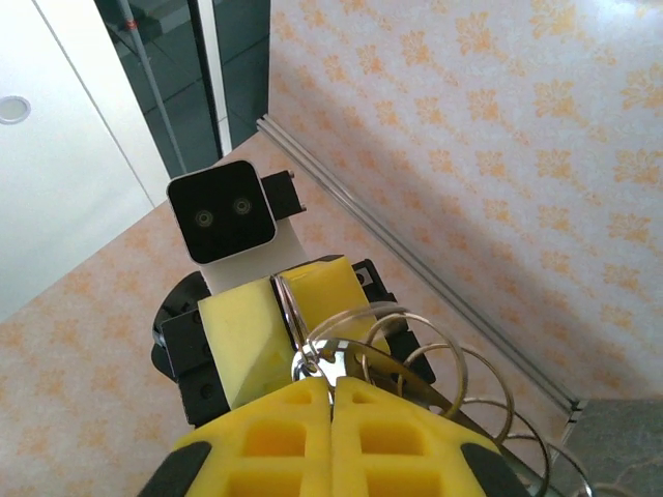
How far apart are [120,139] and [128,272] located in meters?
1.713

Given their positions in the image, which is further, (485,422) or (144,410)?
(485,422)

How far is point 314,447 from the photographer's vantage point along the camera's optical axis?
0.205 ft

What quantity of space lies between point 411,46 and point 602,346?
1.937 ft

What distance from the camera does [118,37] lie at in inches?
83.94

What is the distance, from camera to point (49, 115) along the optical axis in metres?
1.792

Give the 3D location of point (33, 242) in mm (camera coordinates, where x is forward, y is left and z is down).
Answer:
(2272, 1711, -13)

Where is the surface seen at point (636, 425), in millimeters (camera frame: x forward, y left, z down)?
(657, -492, 294)

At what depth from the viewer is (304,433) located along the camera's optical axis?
6.8 centimetres

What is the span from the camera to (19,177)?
6.238 ft

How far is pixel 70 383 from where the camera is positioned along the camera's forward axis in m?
0.738

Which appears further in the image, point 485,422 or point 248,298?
point 485,422

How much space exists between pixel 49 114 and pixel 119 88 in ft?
1.118

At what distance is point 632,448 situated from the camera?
62.8 cm

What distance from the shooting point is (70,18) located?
1.578m

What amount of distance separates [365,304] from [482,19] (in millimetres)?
471

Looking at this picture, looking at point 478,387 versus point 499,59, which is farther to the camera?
point 478,387

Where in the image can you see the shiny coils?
(414, 352)
